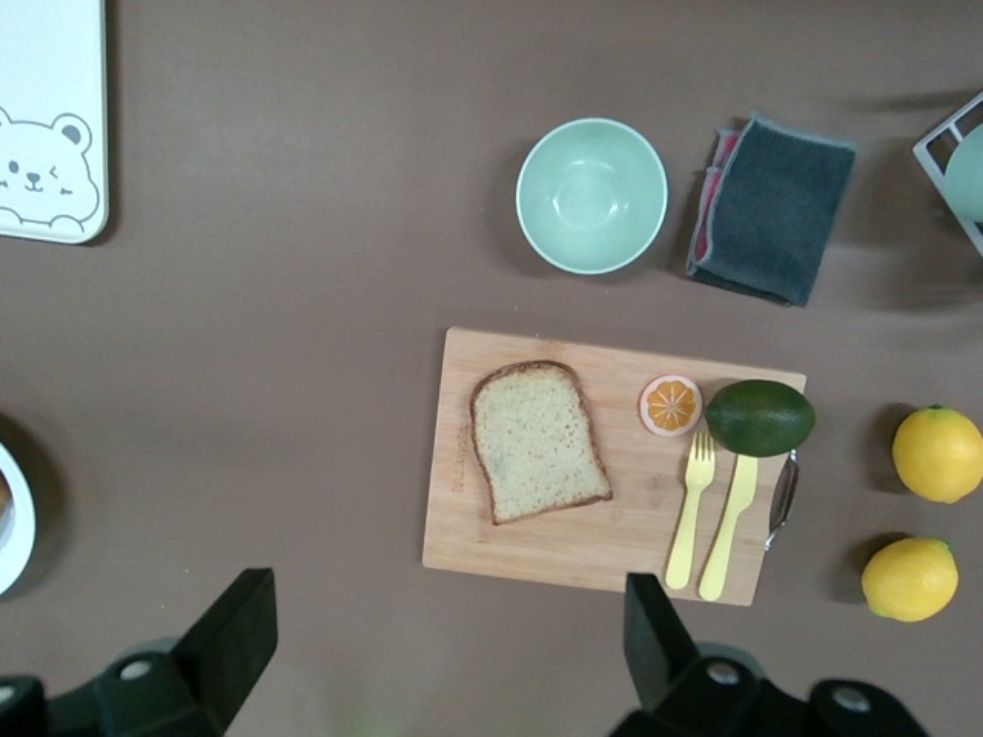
with the gripper stationary, does the wooden cutting board near (585,545) need to move left to line up with it?
Answer:
yes
Tell me which way the orange slice should move sideways to be centred in the frame.
Answer:
left
is the robot's hand on the left or right of the pale green bowl near (592,192) in this shot?
Answer:
left
With the orange slice as the reference, is the pale green bowl near (592,192) down or up on screen?
Answer:
up
Image-space vertical direction of the pale green bowl near (592,192) relative to the wooden cutting board near (585,545): up or down?
Answer:
up
